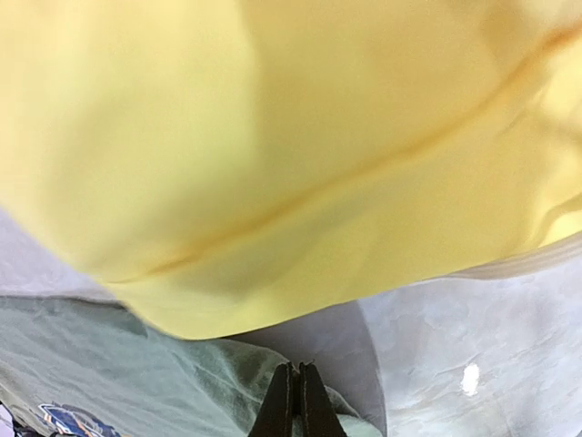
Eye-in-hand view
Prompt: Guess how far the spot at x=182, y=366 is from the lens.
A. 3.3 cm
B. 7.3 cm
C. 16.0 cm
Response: C.

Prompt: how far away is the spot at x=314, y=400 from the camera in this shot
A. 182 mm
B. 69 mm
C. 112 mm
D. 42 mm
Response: B.

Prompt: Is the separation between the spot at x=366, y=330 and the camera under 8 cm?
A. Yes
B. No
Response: B.

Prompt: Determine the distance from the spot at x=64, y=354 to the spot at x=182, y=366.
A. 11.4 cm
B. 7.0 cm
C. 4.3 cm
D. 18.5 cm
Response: A.

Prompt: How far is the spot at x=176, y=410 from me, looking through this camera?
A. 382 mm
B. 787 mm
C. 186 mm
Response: C.

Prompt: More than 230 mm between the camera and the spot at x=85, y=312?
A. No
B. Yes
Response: A.

